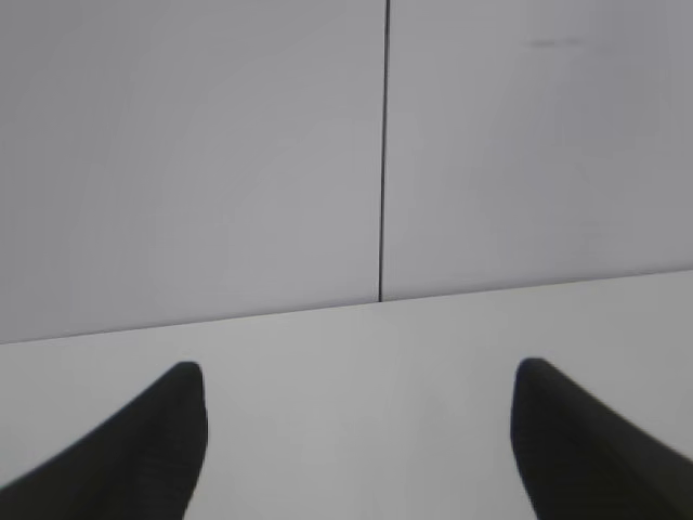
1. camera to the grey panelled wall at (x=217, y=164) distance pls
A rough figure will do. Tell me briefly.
The grey panelled wall at (x=217, y=164) has a depth from the camera of 17 in.
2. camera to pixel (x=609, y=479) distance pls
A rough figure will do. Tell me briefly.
Pixel (x=609, y=479) has a depth from the camera of 3 in.
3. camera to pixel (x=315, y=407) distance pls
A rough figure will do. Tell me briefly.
Pixel (x=315, y=407) has a depth from the camera of 15 in.
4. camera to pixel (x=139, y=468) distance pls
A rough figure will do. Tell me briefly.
Pixel (x=139, y=468) has a depth from the camera of 3 in.
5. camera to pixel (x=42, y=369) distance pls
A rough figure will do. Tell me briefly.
Pixel (x=42, y=369) has a depth from the camera of 17 in.
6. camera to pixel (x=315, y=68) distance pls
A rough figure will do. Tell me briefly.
Pixel (x=315, y=68) has a depth from the camera of 17 in.
